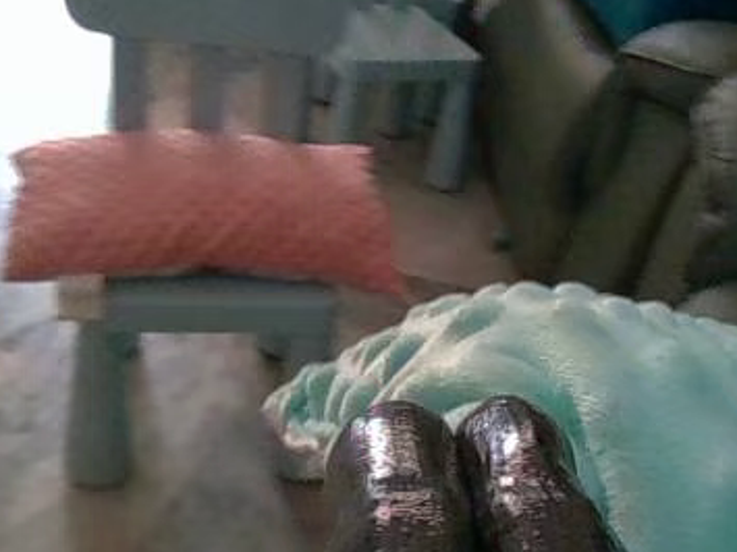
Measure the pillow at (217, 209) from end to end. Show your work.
Actual span ≈ 42.8 cm
Edges: (15, 203), (386, 215)
Span in pixels = √((386 − 15)² + (215 − 203)²) = 371 px
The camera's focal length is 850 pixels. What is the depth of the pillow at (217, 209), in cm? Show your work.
Distance = focal length × actual span / span in pixels = 850 × 42.8 / 371 = 98.1 cm
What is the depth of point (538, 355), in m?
0.132
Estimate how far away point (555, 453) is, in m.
0.084
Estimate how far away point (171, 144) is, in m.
1.048
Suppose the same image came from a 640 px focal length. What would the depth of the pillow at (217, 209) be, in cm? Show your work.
Distance = focal length × actual span / span in pixels = 640 × 42.8 / 371 = 73.8 cm
